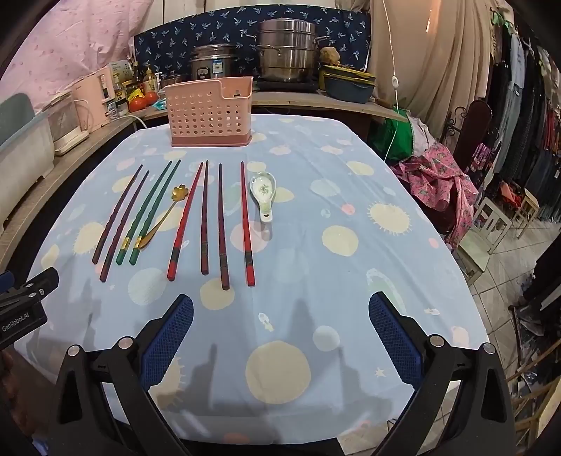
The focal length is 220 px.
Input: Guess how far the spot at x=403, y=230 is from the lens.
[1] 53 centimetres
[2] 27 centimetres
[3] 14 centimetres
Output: 2
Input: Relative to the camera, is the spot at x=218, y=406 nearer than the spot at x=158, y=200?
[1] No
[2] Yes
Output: 2
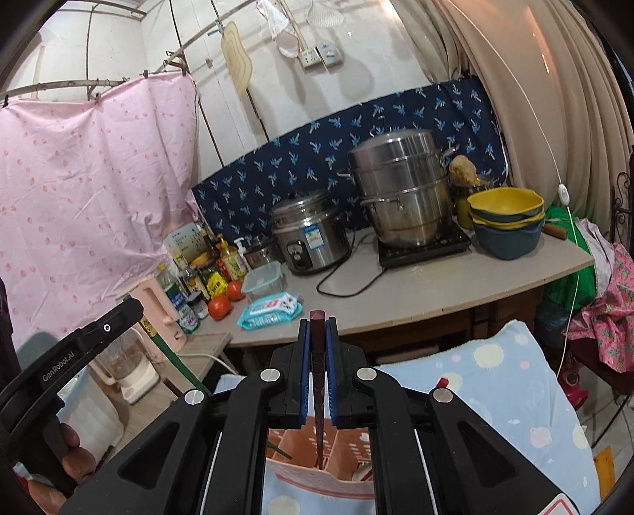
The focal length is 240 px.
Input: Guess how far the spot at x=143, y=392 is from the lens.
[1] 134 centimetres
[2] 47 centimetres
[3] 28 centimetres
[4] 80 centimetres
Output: 2
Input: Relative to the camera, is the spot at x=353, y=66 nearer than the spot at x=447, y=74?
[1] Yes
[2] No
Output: 2
